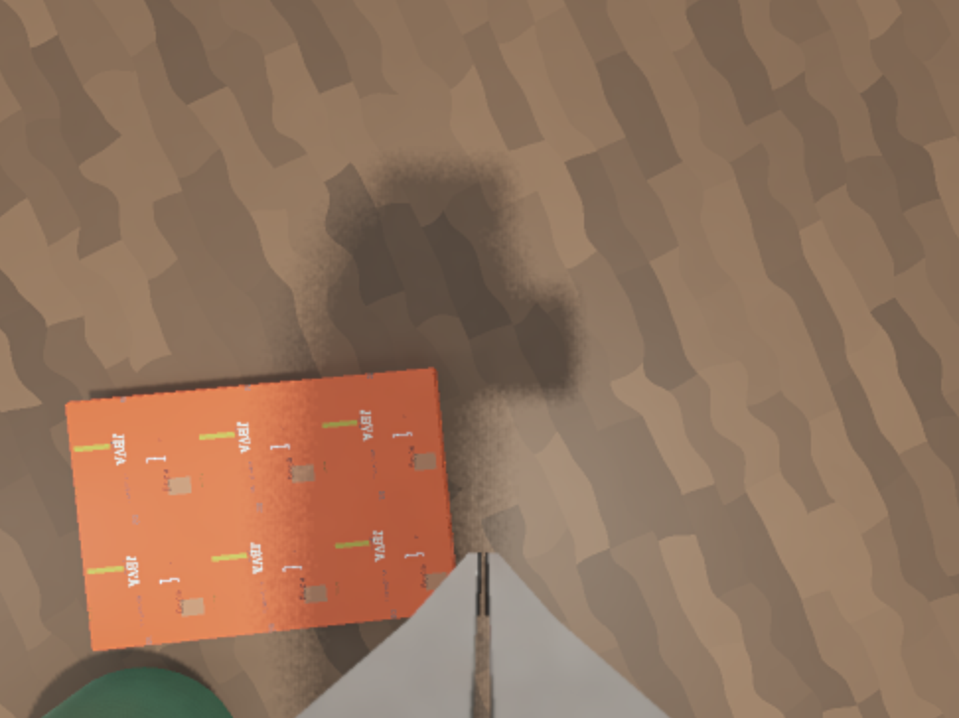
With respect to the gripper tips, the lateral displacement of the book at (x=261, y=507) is 0.117 m left.
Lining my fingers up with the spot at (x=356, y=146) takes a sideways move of 0.072 m left.
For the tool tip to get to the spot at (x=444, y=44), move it 0.022 m left, 0.237 m up and 0.152 m forward.
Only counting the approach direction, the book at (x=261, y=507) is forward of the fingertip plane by 0.119 m.
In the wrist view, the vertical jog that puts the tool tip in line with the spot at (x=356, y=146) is 0.179 m up.
